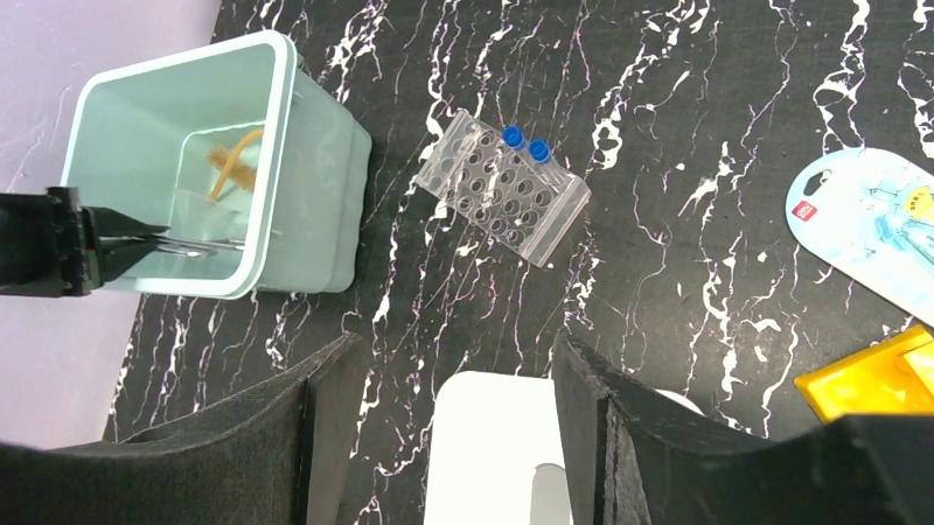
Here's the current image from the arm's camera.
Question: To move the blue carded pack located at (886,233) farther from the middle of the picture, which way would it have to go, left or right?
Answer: right

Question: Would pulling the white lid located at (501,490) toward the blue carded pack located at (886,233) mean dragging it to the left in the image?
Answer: no

